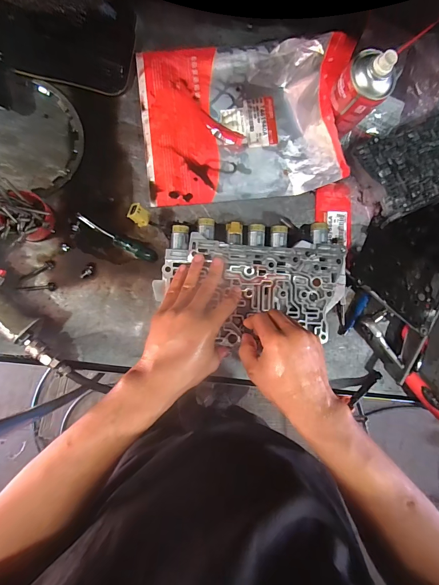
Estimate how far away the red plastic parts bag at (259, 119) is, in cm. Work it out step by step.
Edges: (136, 55), (352, 55)
Actual span across the line of sight ≈ 33.6 cm
Apparent span = 352 − 136 = 216 px
Focal length ≈ 330 px
Distance from the camera = focal length × actual span / apparent span = 330 × 33.6 / 216 = 51.3 cm
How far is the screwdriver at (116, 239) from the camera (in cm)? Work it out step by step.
Edges: (75, 217), (157, 258)
Actual span across the line of sight ≈ 14.4 cm
Apparent span = √((157 − 75)² + (258 − 217)²) = 92 px
Distance from the camera = focal length × actual span / apparent span = 330 × 14.4 / 92 = 51.7 cm
